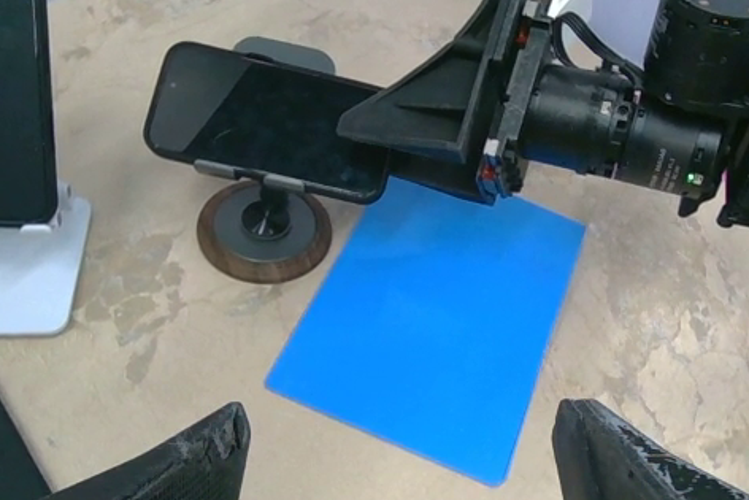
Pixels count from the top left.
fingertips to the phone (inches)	12.6
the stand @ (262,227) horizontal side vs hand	left
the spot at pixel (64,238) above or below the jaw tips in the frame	above
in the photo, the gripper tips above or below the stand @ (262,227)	below
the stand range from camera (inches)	18.9
